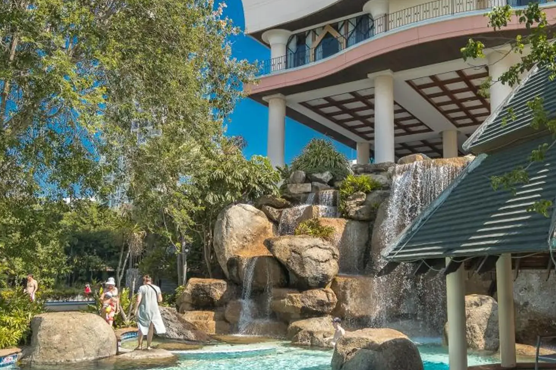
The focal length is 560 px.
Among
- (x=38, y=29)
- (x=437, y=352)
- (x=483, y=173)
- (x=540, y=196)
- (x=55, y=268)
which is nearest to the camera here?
(x=540, y=196)

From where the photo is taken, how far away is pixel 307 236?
63.9 ft

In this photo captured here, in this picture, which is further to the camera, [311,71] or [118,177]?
[311,71]

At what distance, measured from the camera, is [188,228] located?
86.3ft

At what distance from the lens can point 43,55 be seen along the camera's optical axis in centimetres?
1263

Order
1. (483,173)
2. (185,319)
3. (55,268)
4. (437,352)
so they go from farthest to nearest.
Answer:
(55,268) → (185,319) → (437,352) → (483,173)

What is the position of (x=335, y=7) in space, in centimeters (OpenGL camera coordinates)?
(353, 1056, -3303)

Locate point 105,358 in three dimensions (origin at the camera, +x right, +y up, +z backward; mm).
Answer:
(-3970, -4065, -13450)

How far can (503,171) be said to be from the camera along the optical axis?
8184mm

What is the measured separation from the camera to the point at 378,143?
28719 mm

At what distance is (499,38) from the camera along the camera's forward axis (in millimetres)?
18199

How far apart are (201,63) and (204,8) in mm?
1630

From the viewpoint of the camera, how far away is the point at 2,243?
16.2m

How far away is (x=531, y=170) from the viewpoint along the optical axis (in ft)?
24.9

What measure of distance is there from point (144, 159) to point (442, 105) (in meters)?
23.5

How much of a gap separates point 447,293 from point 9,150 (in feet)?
39.7

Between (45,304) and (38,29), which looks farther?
(45,304)

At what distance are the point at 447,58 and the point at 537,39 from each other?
23235mm

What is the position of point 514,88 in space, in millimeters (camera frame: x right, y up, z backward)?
(5189, 2106, -11818)

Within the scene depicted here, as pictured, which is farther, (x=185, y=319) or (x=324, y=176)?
(x=324, y=176)

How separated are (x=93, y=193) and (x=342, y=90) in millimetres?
20509

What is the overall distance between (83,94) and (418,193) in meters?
12.5

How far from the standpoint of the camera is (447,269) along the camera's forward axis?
26.6 feet
